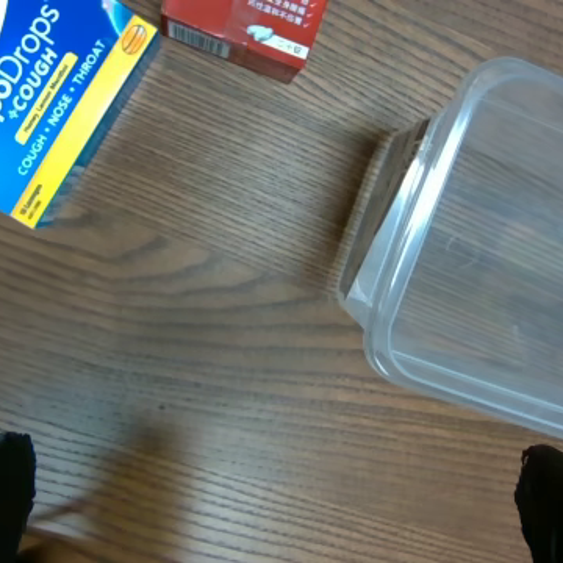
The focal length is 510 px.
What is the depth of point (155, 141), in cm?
26.7
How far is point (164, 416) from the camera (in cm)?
29.2
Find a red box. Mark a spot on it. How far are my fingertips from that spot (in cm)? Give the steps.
Where the fingertips would meet: pixel (269, 463), depth ≈ 9.5 cm
Red box: pixel (257, 32), depth ≈ 23.9 cm
Forward = object depth − fingertip depth = 23.9 − 9.5 = 14.4 cm
Right of the fingertips ≈ -0.7 cm
Down from the fingertips ≈ -15.3 cm
Distance = √(forward² + right² + down²) = √(14.4² + (-0.7)² + (-15.3)²) = 21.0 cm
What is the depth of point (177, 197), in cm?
27.4
